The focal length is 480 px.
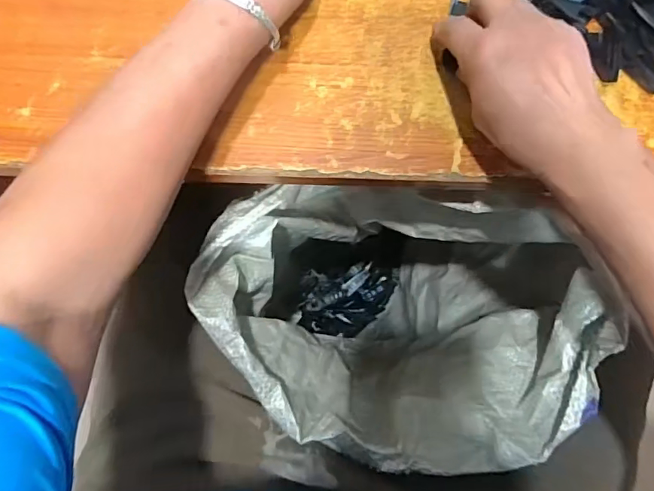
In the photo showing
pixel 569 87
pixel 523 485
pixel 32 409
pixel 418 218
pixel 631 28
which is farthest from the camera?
pixel 418 218

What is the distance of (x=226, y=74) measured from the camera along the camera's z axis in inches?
11.58

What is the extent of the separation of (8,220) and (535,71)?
288 mm

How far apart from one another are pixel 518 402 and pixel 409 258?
0.480m

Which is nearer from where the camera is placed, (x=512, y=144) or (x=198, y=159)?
(x=512, y=144)

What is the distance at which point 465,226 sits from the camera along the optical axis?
505mm

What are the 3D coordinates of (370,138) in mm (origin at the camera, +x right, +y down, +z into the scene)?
(34, -81, 359)

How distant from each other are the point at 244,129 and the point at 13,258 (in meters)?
0.183

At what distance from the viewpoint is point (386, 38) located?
366mm

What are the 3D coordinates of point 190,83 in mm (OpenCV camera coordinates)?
(-78, -94, 274)

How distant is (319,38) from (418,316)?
19.89 inches

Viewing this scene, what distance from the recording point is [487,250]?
2.255 feet

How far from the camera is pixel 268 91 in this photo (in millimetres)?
362

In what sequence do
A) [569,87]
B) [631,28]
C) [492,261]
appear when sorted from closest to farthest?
[569,87], [631,28], [492,261]

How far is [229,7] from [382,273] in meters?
0.685

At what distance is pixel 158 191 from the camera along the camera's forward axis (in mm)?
275

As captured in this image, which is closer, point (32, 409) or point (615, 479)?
point (32, 409)

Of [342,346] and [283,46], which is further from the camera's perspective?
[342,346]

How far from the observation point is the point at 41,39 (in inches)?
14.72

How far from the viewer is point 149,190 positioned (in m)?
0.268

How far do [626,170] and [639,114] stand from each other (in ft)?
0.440

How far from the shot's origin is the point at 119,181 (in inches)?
9.76

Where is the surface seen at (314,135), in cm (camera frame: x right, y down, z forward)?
(-0.9, -8.4, 35.9)
